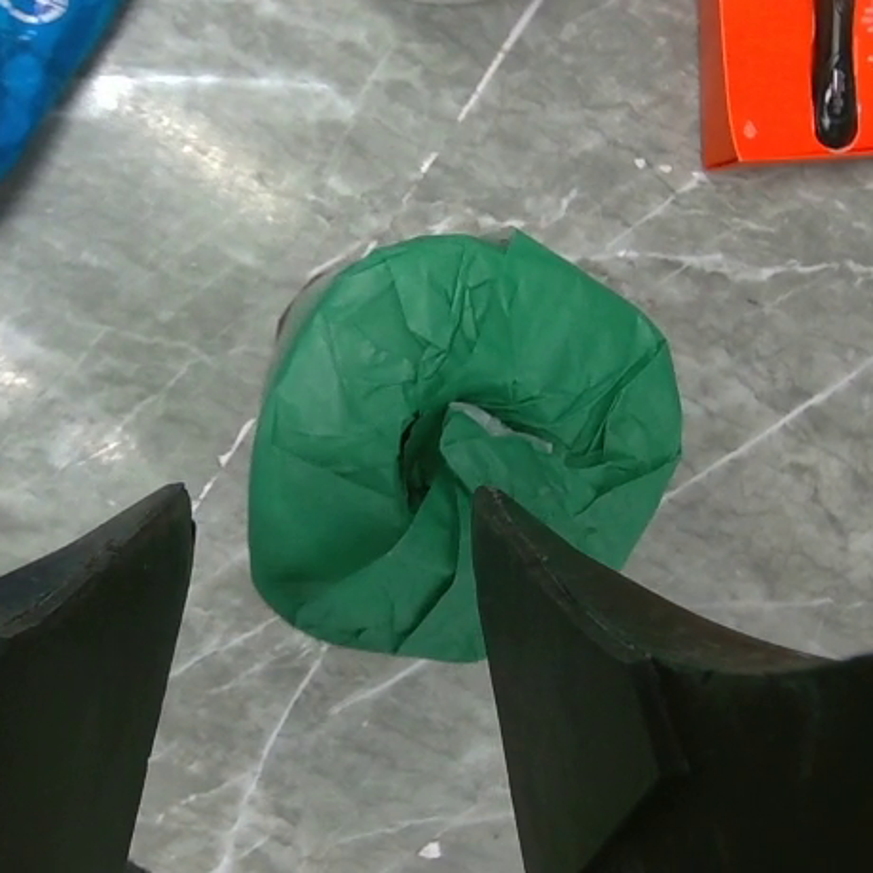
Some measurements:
Operator: is the green canister at x=465, y=446 over 6 centimetres wide
Reply YES or NO.
Robot: YES.
Operator: Could you estimate how far the green canister at x=465, y=446 is from the camera? Answer in centimeters.
Robot: 18.8
